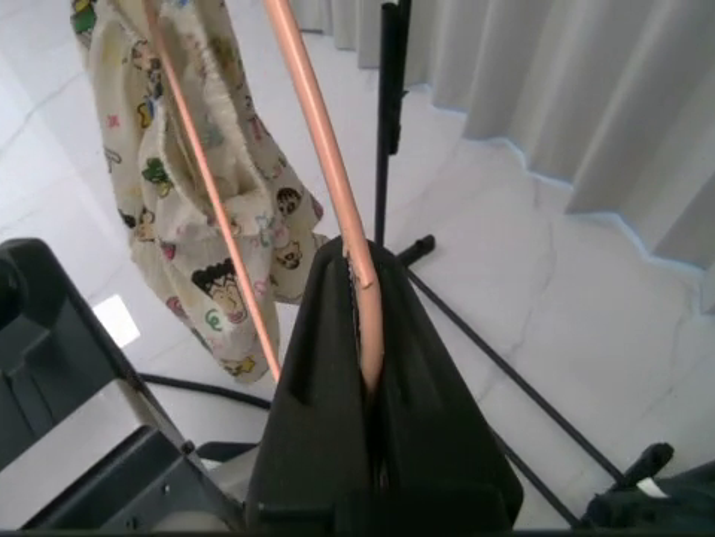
Operator: The point at (592, 176) — depth? Use m. Roughly is fine. Return JSON.
Robot: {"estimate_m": 1.4}
Operator: What depth would a depth sensor at the camera report for the point at (682, 78)? Use m. Roughly is fine. Return JSON.
Robot: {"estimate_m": 1.1}
Operator: Verify: the point at (435, 206) has smaller depth from the camera than the point at (679, 187). Return JSON.
Robot: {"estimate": false}
Operator: Guess how far the point at (666, 184) is from the lens. Use m. Roughly is fine. Return JSON.
Robot: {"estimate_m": 1.3}
